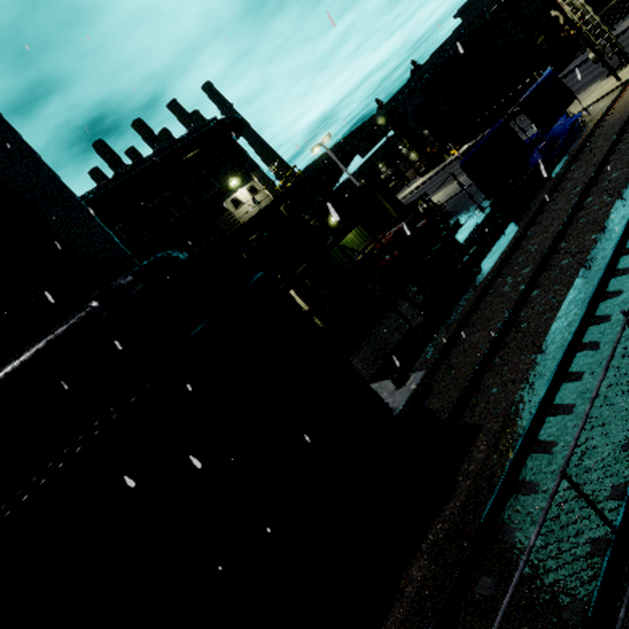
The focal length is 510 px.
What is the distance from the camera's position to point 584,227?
45.0ft

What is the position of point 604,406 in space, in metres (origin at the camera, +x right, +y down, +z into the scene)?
(4.43, 1.33, 7.92)

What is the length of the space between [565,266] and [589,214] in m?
2.56

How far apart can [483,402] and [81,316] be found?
8.48 metres

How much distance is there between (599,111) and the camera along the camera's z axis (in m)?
23.7

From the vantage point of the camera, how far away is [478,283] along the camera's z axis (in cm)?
1708

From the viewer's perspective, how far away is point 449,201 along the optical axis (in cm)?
3558

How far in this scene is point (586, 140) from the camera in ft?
65.6

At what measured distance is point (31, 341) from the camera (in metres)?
11.8

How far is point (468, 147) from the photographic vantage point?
55769 mm

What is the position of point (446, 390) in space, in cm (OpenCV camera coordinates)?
(317, 169, 1238)

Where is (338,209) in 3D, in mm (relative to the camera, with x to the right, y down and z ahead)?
(1374, -5599, 26303)

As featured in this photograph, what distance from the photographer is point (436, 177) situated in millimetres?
57608

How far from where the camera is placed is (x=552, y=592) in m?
6.31

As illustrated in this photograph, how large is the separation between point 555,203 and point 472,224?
772cm

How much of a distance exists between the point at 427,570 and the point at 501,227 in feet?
47.9
